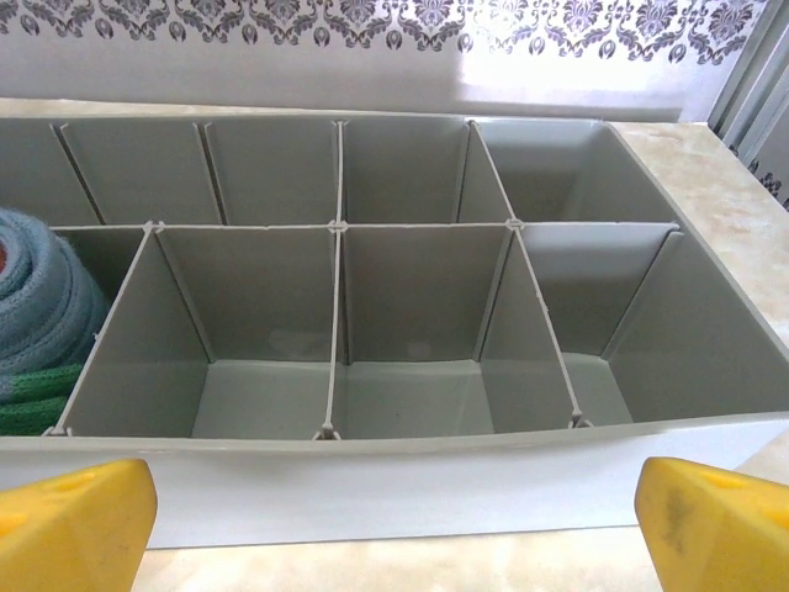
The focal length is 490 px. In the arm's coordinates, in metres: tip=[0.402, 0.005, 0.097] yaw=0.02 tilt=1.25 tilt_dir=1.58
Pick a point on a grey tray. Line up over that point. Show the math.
Grey tray: pixel (387, 326)
Where the gripper would land: below the picture
Error right in the picture ≈ -0.002 m
Error up in the picture ≈ 0.096 m
Picture right, in the arm's axes = (cos(yaw), sin(yaw)) = (cos(0.02), sin(0.02)) = (1.000, 0.020)
Picture up, in the arm's axes = (-sin(yaw), cos(yaw)) = (-0.020, 1.000)
Move = error right × picture right + error up × picture up = -0.002 × (1.000, 0.020) + 0.096 × (-0.020, 1.000) = (-0.004, 0.096) m
Goal = tip + move = (0.402, 0.005) + (-0.004, 0.096) = (0.398, 0.101) m
Length of the move = √((-0.004)² + 0.096²) = 0.096 m
Lined up already (within 0.02 m)? 0.096 ≥ 0.02, so no
